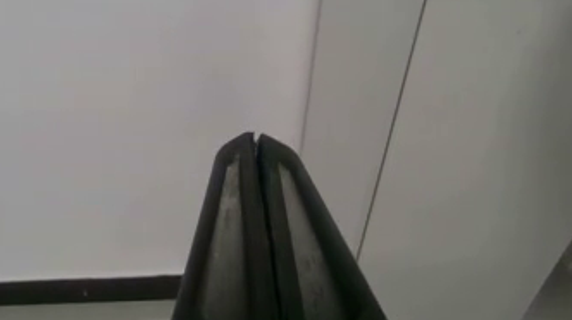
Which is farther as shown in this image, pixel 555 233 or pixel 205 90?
pixel 205 90

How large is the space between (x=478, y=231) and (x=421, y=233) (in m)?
0.063

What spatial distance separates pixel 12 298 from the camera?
975 millimetres

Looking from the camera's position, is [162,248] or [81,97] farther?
[162,248]

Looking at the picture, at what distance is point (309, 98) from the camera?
2.500 feet

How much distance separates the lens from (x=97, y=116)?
2.493ft

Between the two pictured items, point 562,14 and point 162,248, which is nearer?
point 562,14

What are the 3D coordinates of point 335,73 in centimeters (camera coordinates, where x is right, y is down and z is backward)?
(5.1, -9.5, -63.9)

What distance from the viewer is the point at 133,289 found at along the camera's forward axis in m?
1.008

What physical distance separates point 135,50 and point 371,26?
0.326 metres

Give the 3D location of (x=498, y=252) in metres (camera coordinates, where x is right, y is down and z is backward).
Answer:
(0.224, 0.099, -0.638)

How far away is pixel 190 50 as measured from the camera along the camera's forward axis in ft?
2.363

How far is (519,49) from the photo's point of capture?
45.7 cm

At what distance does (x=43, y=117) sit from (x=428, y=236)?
20.35 inches

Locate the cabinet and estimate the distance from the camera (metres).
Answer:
[505, 171], 0.550 metres

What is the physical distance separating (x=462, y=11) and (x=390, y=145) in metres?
0.124

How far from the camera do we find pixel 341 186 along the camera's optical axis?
0.634 meters

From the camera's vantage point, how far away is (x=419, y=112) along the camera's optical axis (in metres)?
0.479
